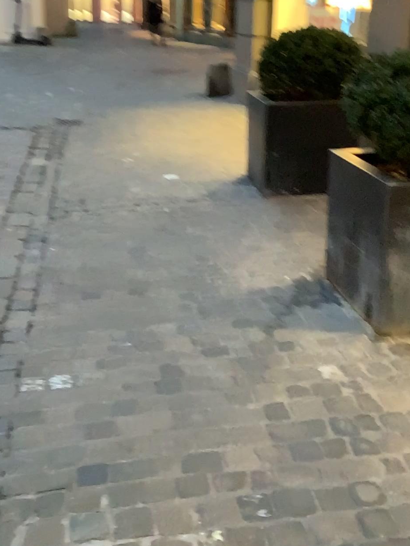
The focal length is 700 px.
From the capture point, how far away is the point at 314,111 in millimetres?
4246

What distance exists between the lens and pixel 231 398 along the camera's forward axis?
231 cm

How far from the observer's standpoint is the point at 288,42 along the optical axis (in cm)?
430

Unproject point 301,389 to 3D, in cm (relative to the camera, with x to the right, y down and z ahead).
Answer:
(32, 38, 237)

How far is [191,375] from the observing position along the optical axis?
245 centimetres

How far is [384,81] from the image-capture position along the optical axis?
8.48 feet

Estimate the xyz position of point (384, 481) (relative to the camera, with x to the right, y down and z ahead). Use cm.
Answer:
(47, 55, 193)

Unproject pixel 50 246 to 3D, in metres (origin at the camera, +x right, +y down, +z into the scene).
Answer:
(-0.80, -0.14, 3.62)

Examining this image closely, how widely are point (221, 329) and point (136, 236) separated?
1.15 m

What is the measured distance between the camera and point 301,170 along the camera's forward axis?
14.5ft

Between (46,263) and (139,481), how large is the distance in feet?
5.59

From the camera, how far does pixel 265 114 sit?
4.29 m

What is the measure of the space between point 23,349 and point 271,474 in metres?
1.12

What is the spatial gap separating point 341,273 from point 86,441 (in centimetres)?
145

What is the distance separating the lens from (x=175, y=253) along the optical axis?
11.6 feet

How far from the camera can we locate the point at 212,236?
375cm
